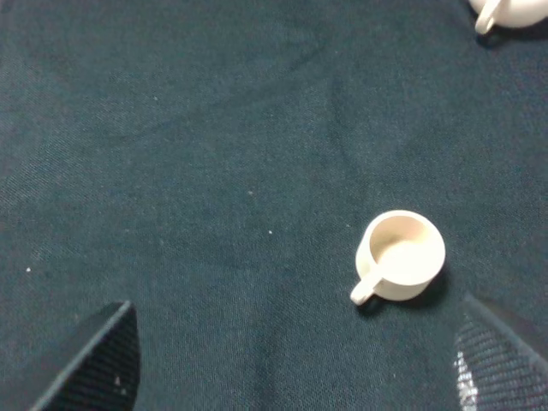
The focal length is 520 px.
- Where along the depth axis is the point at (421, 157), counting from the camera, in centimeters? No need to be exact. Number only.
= 43
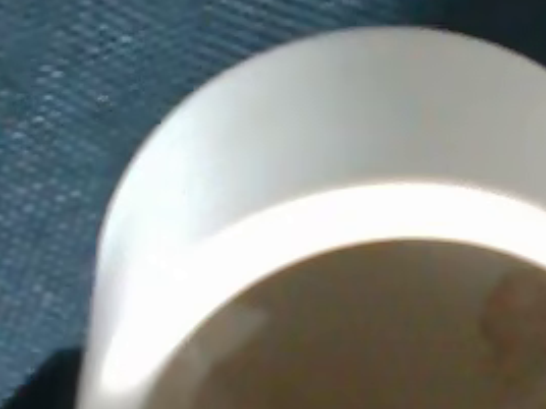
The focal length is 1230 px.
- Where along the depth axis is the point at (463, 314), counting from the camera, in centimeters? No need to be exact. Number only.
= 13
